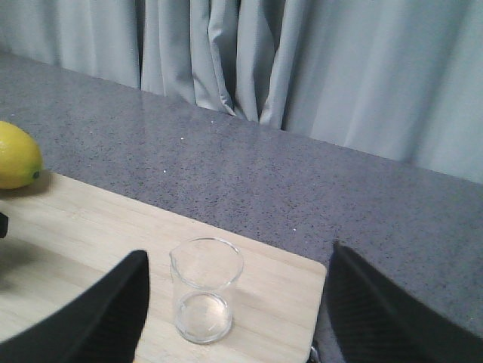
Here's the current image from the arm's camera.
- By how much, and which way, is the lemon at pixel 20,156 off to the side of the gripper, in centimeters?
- Left 21.1 cm.
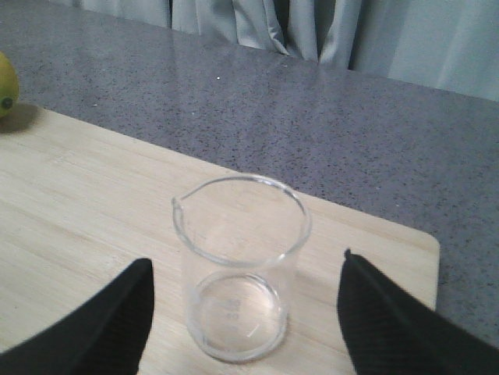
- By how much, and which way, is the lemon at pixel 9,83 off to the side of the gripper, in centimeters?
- Left 17.1 cm.
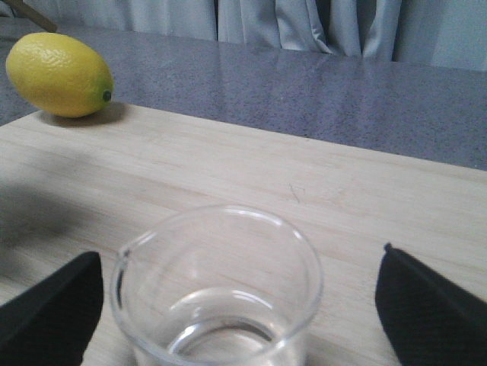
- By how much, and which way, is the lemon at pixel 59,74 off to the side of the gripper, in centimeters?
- Left 13.6 cm.
